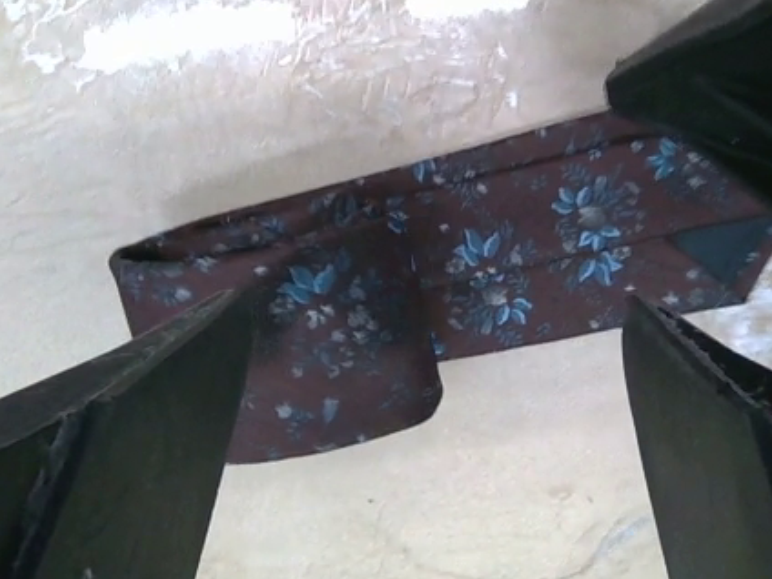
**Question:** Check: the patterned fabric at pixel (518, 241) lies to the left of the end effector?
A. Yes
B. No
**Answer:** B

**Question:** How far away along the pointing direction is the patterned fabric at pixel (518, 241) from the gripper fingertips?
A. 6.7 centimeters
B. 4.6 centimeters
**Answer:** A

